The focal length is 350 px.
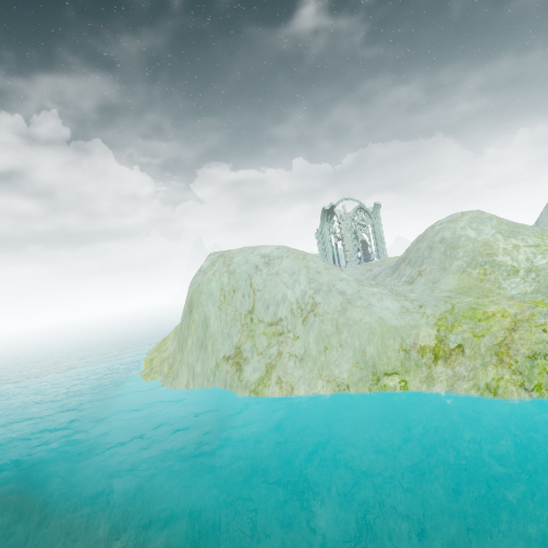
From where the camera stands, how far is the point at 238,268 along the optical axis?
23.6 m

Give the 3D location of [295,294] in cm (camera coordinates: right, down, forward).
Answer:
(124, 134, 2088)

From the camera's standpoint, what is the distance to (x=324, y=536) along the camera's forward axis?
11855mm

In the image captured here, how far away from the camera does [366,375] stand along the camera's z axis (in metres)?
16.7

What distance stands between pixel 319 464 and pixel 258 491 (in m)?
2.69

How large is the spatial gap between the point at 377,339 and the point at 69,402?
30.4 m

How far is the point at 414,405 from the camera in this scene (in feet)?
48.5

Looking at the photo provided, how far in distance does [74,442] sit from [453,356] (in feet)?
75.3

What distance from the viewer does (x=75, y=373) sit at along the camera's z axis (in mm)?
48501

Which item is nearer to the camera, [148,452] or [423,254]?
[148,452]

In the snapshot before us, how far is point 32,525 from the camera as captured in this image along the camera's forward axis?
18.0 metres

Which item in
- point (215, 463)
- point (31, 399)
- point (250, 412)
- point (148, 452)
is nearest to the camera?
point (215, 463)

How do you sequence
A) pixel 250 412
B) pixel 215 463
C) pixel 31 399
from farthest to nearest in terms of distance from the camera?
pixel 31 399, pixel 250 412, pixel 215 463

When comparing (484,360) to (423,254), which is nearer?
(484,360)

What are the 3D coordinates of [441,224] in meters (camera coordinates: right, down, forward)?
(11.21, -3.18, 24.17)

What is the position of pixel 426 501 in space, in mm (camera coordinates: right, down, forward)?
(5180, 7842, 11901)

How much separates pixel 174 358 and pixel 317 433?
13909mm

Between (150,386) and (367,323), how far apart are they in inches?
654

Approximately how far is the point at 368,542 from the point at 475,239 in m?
17.2

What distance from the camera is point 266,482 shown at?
13999 mm

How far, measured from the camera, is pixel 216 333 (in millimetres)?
21963

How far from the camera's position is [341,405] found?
52.0 feet
